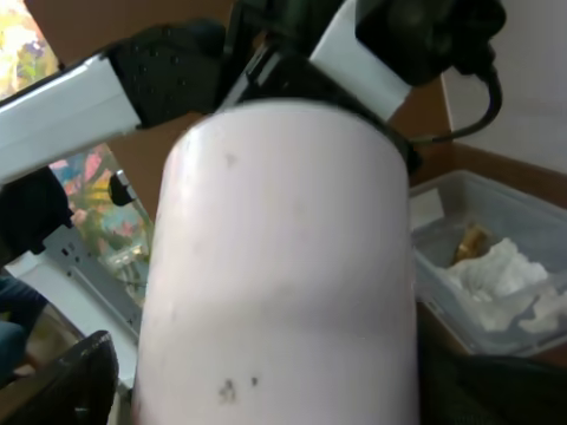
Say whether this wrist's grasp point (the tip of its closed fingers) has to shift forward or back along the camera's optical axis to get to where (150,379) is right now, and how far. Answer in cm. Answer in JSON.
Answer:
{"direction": "back", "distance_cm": 1.8}

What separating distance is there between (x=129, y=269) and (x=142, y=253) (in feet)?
0.488

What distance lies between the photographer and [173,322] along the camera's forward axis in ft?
0.251

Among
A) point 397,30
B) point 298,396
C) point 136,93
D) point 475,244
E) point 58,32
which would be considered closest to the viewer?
point 298,396

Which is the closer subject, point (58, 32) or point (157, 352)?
point (157, 352)

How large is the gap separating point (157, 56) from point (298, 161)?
0.634 ft

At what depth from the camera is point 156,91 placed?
0.811 feet

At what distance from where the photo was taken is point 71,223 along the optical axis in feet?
1.301

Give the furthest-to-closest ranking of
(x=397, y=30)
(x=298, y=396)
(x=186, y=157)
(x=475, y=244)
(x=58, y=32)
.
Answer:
(x=58, y=32), (x=475, y=244), (x=397, y=30), (x=186, y=157), (x=298, y=396)

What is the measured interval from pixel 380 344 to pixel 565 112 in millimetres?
825

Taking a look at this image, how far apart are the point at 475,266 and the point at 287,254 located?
1.968ft

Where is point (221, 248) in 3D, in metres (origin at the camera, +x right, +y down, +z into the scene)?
(-0.013, 0.007, 0.077)

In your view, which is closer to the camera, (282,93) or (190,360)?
(190,360)

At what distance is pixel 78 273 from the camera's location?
0.385 meters

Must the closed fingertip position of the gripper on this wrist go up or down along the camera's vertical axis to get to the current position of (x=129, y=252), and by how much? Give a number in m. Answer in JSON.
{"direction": "down", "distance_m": 0.241}

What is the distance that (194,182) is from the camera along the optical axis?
87 mm

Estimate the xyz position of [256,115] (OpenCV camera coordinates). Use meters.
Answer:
(-0.006, -0.022, 0.088)

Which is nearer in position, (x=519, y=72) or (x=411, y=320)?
(x=411, y=320)

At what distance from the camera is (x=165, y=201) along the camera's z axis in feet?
0.311

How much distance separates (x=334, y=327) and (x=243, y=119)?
49mm

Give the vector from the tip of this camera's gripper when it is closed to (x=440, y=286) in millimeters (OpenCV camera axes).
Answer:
(218, 66, 438)

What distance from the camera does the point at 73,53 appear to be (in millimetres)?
756

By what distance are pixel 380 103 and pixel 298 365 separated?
0.465ft

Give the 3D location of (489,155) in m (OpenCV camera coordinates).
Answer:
(0.489, -0.137, 0.941)

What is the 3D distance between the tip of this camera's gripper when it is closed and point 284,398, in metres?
0.029

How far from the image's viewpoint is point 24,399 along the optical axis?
2.32 inches

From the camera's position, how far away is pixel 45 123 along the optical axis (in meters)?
0.284
